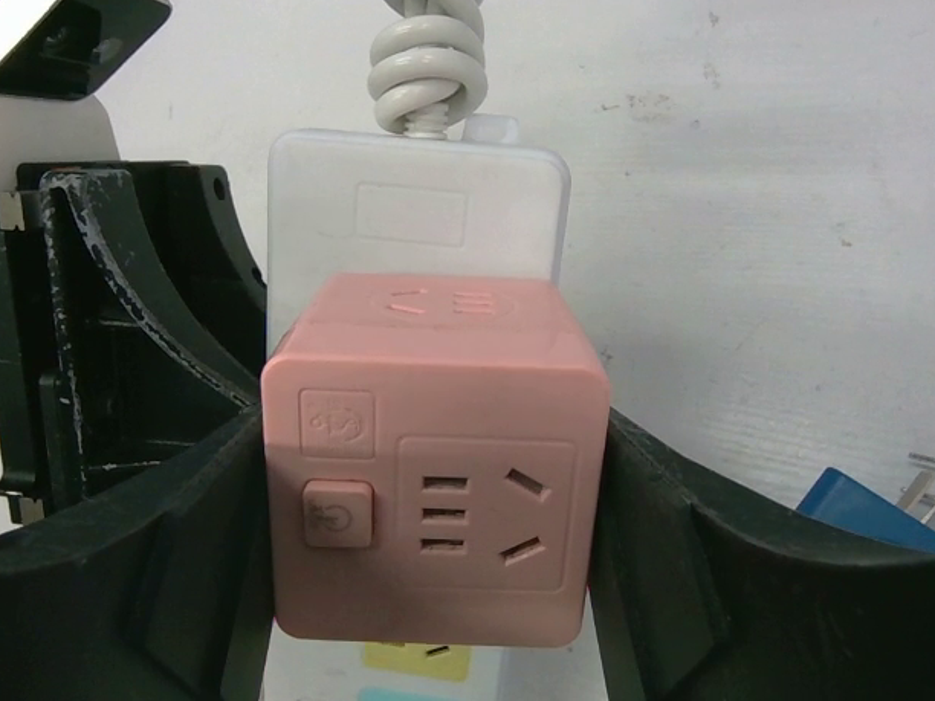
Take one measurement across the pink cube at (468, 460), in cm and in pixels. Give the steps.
True size ≈ 5.6 cm
Endpoints: (266, 453), (601, 466)
Apparent size = √((601 - 266)² + (466 - 453)²) = 335 px
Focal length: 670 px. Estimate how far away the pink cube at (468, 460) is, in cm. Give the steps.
Distance = focal length × true size / apparent size = 670 × 5.6 / 335 = 11.2 cm
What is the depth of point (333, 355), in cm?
10.7
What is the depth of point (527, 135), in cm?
36.9
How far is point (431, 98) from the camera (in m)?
0.168
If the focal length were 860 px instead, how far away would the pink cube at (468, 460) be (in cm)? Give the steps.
Distance = focal length × true size / apparent size = 860 × 5.6 / 335 = 14.4 cm
